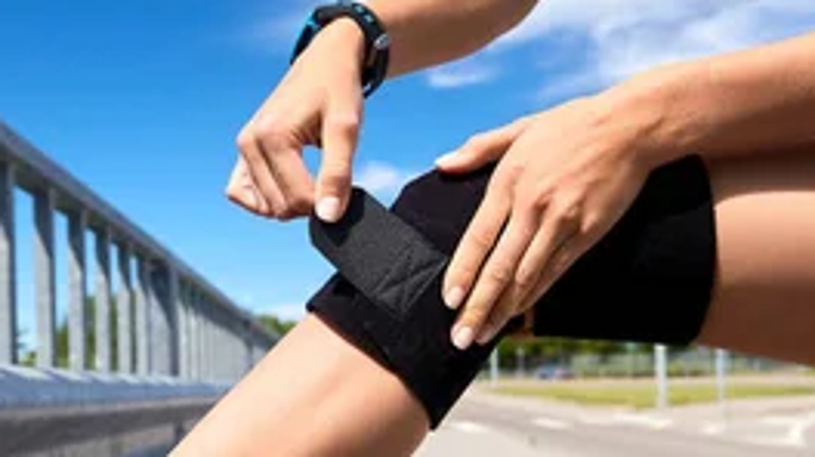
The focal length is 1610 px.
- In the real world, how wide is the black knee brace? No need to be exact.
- Approx. 159 mm.
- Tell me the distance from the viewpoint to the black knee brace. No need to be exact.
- Approx. 1001 mm.
